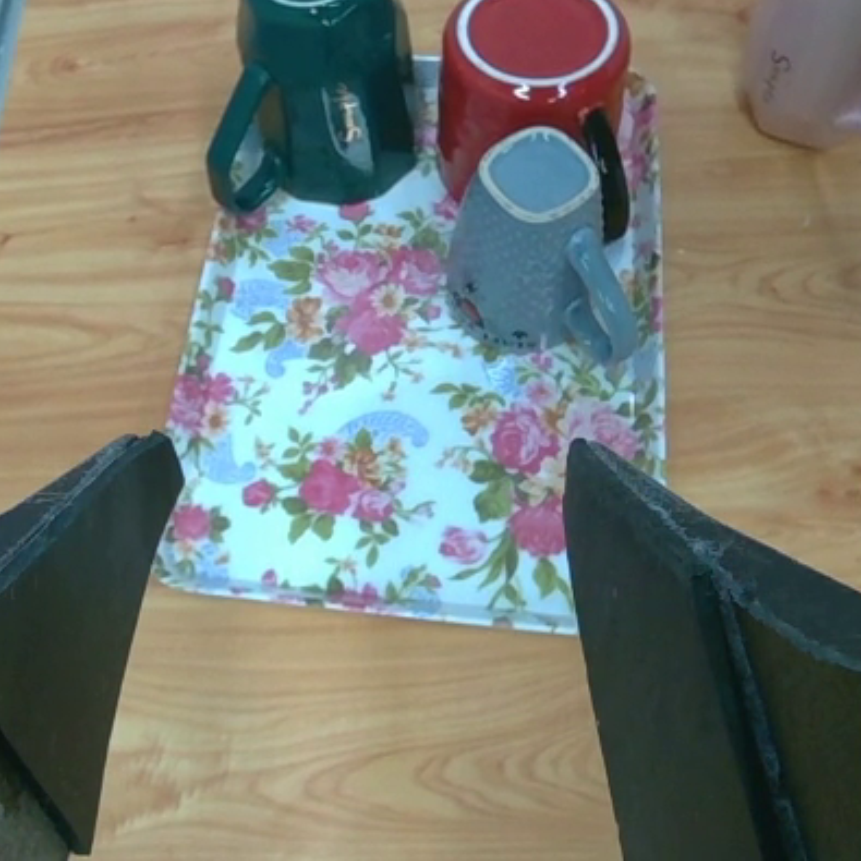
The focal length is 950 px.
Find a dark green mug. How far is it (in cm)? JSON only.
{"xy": [319, 99], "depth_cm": 42.5}
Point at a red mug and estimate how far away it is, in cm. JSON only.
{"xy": [537, 33], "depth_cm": 41.0}
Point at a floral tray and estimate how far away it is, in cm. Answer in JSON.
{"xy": [371, 437], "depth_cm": 41.9}
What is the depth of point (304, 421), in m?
0.426
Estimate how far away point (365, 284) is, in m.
0.457
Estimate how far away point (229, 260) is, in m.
0.470
